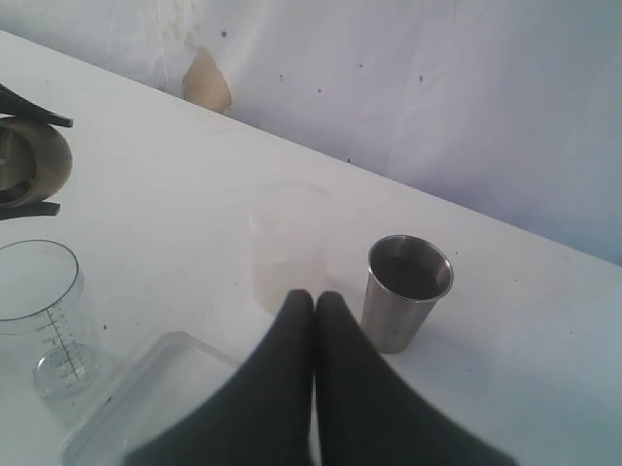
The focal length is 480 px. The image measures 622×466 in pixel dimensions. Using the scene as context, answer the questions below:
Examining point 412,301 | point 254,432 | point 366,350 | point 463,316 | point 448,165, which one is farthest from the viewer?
point 448,165

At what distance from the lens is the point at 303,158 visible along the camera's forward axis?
0.838m

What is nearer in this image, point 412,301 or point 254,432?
point 254,432

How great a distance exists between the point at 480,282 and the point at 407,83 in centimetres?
31.5

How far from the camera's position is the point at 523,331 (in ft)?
1.974

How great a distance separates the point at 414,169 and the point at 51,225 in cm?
56.7

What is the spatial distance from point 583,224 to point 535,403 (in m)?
0.342

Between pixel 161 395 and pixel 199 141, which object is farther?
pixel 199 141

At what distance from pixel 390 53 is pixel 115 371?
56.1cm

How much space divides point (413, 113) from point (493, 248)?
242 millimetres

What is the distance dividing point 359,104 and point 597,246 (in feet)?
1.444

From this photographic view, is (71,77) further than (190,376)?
Yes

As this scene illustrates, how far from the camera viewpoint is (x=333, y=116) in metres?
0.834

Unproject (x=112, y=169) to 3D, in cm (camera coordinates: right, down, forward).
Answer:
(-31.5, -6.4, 76.7)

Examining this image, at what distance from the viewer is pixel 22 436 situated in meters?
0.455

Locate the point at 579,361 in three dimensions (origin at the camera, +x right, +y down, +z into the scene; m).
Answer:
(0.321, 0.181, 0.577)

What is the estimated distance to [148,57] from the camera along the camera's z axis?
3.085 ft

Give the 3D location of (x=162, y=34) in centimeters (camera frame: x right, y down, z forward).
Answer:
(-27.1, -32.3, 88.9)

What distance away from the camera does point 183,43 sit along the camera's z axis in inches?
34.67

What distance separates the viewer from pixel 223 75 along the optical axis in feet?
2.904

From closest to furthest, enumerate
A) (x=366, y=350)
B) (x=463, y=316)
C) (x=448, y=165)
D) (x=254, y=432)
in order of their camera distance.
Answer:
(x=254, y=432) → (x=366, y=350) → (x=463, y=316) → (x=448, y=165)

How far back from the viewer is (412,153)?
0.813 m

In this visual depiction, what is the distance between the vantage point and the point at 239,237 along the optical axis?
678 mm
